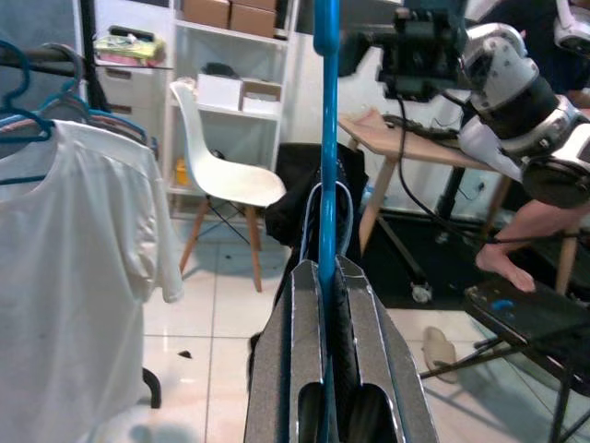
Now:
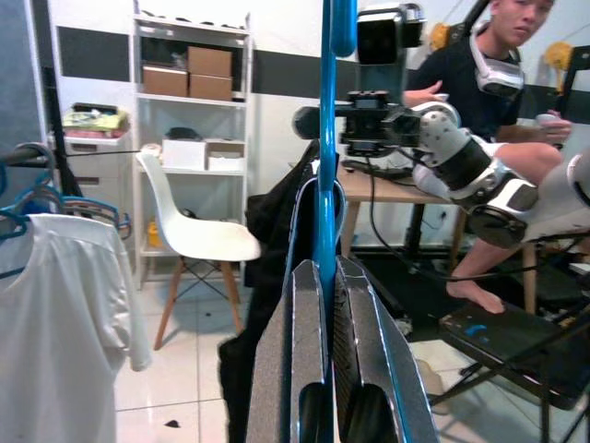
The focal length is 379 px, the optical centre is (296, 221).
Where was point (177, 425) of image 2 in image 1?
[190, 356]
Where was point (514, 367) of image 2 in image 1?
[539, 347]
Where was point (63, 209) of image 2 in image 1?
[89, 123]
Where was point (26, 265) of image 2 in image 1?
[48, 173]
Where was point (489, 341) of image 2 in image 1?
[515, 318]
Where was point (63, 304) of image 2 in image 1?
[85, 220]
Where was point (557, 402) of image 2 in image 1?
[579, 388]
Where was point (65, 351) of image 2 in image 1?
[86, 268]
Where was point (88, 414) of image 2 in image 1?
[105, 333]
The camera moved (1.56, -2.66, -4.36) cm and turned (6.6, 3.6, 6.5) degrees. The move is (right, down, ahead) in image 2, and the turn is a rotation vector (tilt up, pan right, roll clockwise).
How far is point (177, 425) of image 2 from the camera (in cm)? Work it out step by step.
In image 1: (190, 356)
Lens distortion: small
Without the rotation = (190, 356) rotated by (-6.6, -3.6, -6.5) degrees = (177, 424)
Shift in y = 424 - 425 = -1 px, too small to triangulate
Depth by eye ~ 113.0 cm
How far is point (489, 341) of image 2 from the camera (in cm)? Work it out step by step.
In image 1: (515, 318)
Lens distortion: small
Without the rotation = (515, 318) rotated by (-6.6, -3.6, -6.5) degrees = (503, 337)
Shift in x = 503 - 489 = 14 px
Pixels from centre = 503 - 296 = 207 px
Depth = (focal length * move right - pixels from centre * move ahead) / shift = (379 * 1.56 - 207 * (-4.36)) / 14 = (591.24 - (-902.52)) / 14 = 1493.76 / 14 = 106.7 cm
